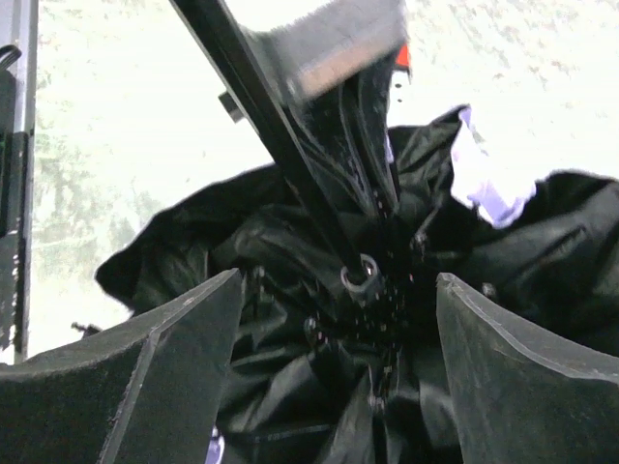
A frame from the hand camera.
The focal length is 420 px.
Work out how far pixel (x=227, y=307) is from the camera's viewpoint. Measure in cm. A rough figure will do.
Close to 14 centimetres.

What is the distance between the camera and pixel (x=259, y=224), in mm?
I'd estimate 307 millimetres.

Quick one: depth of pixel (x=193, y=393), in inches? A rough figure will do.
4 inches.

